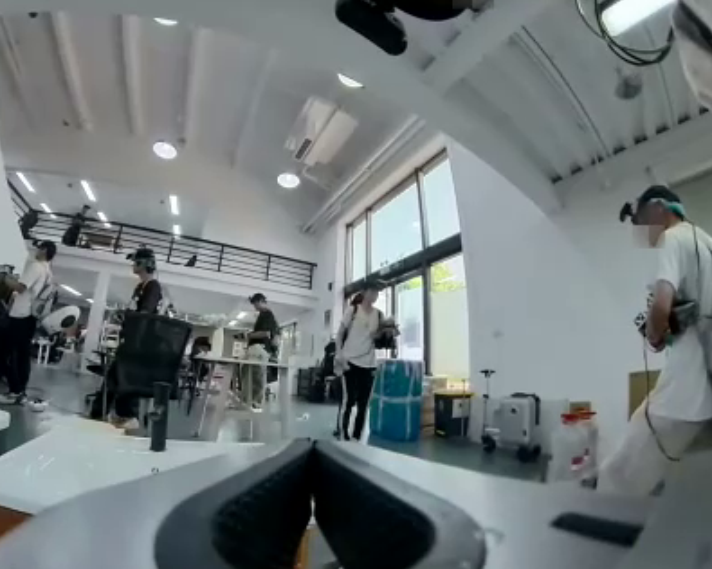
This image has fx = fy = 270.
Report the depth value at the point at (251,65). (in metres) It's about 4.362 metres away.
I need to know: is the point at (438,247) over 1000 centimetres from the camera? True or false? False.
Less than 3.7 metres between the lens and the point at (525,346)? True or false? True.
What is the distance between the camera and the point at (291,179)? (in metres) Approximately 6.267 metres.
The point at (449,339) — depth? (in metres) About 4.128 metres.
